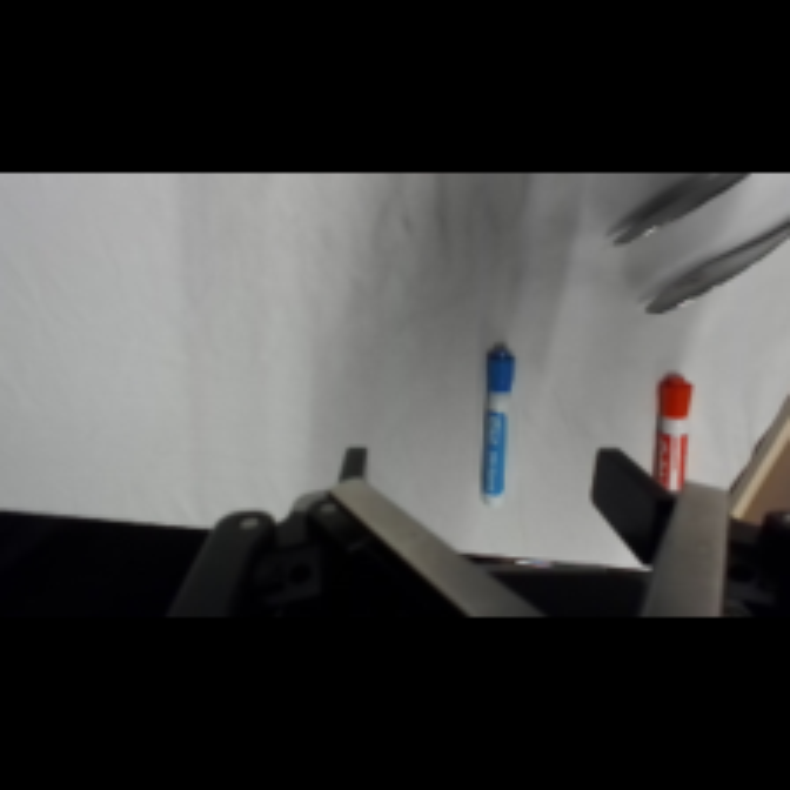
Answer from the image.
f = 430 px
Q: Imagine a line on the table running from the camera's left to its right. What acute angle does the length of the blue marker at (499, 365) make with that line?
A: ~87 deg
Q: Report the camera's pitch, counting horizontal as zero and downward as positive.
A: ~70 deg
